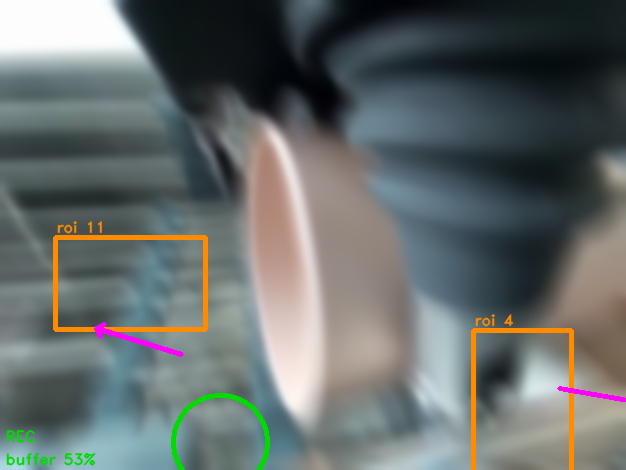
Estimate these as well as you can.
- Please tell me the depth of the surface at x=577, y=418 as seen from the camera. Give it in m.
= 0.073
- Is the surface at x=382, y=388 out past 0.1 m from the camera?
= no
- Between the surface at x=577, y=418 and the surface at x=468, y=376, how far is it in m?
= 0.036
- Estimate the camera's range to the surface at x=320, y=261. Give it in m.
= 0.066
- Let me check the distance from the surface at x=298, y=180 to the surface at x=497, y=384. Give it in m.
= 0.062
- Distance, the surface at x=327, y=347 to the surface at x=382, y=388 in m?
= 0.023
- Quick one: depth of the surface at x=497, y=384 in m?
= 0.064
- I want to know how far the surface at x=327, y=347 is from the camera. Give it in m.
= 0.071
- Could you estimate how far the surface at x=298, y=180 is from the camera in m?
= 0.072
